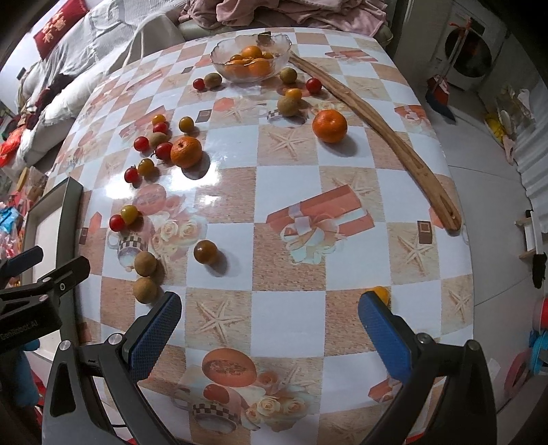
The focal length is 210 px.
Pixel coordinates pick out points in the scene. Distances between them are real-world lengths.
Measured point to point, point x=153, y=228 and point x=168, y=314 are 14.6cm apart.
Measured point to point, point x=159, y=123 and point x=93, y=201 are 15.2cm apart.
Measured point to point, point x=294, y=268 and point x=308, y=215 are 5.1cm apart.
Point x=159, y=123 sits 23.0cm from the camera.
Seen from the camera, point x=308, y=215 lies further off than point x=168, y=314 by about 10.3cm.
